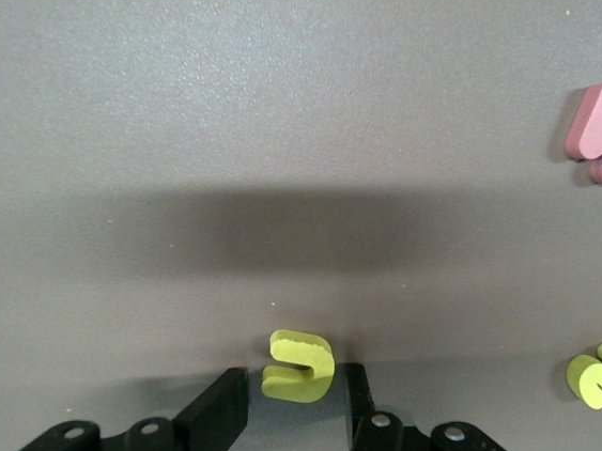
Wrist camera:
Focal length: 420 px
Operator: How far into the scene is the spot at 306,181, counting from the camera? [centimetres] Format: JSON
Robot: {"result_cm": 13.9}
Operator: Which is the more faraway one, the spot at 286,92 or the spot at 502,420? Format: JSON
Robot: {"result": "spot at 502,420"}
Operator: checking depth order, the spot at 17,13 or the spot at 430,391 nearer the camera? Format: JSON
Robot: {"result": "spot at 17,13"}
Operator: Where along the depth axis is the yellow letter at 322,369, counting from the camera? [centimetres] Format: JSON
Robot: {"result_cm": 14.4}
Operator: I'm wondering how far the spot at 387,162 is from the yellow letter at 322,369. [centimetres] Format: JSON
Robot: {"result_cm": 7.5}
Operator: What's the depth to the spot at 387,162? [centimetres] Format: JSON
Robot: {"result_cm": 13.9}
Operator: What's the distance from my viewpoint to the spot at 136,348? [centimetres] Format: JSON
Robot: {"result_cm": 14.8}
